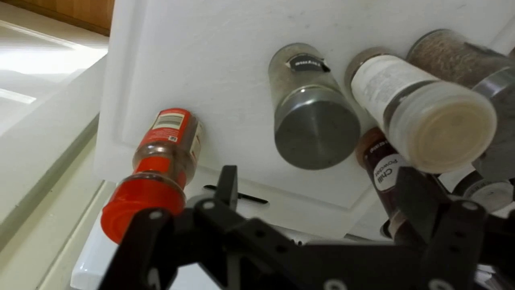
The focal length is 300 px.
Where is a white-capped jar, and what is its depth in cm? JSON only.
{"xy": [435, 117], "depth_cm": 14.0}
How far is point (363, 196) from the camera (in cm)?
31.6
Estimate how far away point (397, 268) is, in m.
0.09
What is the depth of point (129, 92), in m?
0.24
